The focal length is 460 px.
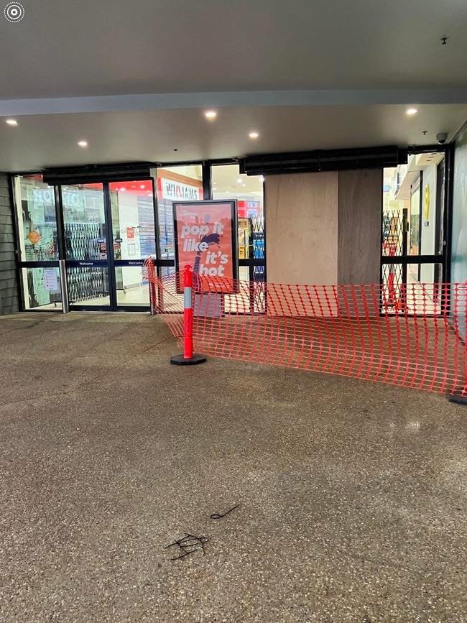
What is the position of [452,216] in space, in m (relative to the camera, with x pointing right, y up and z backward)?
(3.57, 1.55, -7.45)

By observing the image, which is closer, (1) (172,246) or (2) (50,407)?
(2) (50,407)

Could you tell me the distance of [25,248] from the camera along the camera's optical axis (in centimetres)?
995

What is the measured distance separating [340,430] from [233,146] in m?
5.42

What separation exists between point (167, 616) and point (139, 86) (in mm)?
4964

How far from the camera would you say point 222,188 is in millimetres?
8883

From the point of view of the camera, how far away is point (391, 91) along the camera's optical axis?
526cm

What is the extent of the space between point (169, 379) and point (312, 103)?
353 cm

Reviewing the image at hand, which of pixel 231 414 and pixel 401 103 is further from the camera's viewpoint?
pixel 401 103

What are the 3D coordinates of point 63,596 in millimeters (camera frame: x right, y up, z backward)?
(-691, -1159, -1856)

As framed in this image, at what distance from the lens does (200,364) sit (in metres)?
5.28

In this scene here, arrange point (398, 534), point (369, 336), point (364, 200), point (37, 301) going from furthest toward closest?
point (37, 301)
point (364, 200)
point (369, 336)
point (398, 534)

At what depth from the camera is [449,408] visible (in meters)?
3.79

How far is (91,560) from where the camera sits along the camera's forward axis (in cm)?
207

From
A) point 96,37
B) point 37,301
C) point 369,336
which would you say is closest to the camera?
point 96,37

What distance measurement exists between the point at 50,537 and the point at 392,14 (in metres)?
4.25

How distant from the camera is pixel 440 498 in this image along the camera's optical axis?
2.49 m

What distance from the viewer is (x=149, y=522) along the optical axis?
2.33 m

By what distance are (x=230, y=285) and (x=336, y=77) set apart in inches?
149

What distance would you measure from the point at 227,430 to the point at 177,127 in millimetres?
4401

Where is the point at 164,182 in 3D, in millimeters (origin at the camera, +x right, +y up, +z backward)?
(-1372, 2560, -9039)

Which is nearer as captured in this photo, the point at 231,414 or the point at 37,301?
the point at 231,414

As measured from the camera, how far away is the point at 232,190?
888 centimetres
